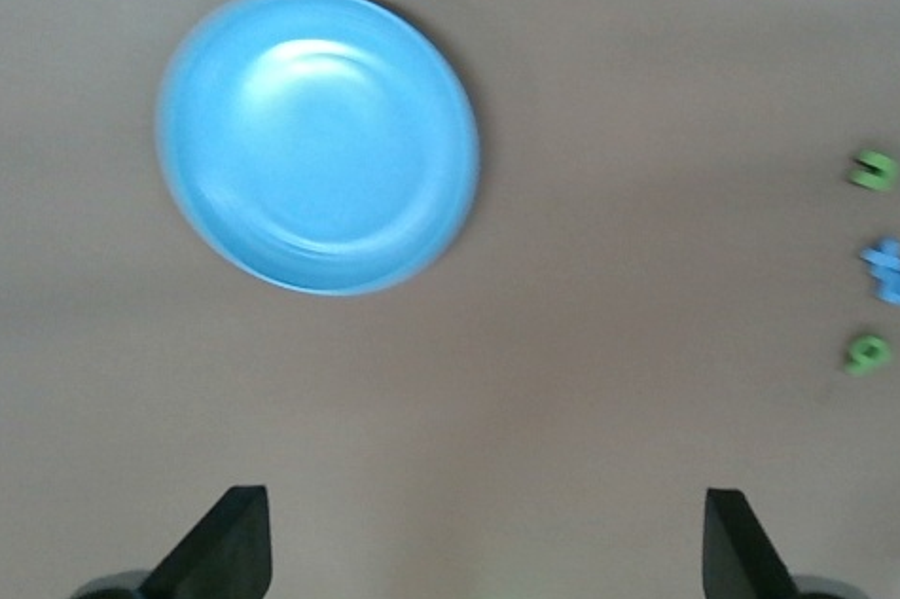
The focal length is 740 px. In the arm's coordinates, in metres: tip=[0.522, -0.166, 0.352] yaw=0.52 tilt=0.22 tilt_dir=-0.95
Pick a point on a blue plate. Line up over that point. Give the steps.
Blue plate: pixel (319, 143)
Where the gripper would land: (505, 184)
Gap right in the image ≈ -0.124 m
Gap up in the image ≈ 0.032 m
Image right, in the arm's axes = (cos(yaw), sin(yaw)) = (cos(0.52), sin(0.52)) = (0.868, 0.497)
Image up, in the arm's axes = (-sin(yaw), cos(yaw)) = (-0.497, 0.868)
Move = gap right · image right + gap up · image up = -0.124 · (0.868, 0.497) + 0.032 · (-0.497, 0.868) = (-0.124, -0.034) m
New position = tip + move = (0.522, -0.166) + (-0.124, -0.034) = (0.398, -0.200) m
Length of the move = √((-0.124)² + (-0.034)²) = 0.129 m
Lined up already (within 0.02 m)? 0.129 ≥ 0.02, so no
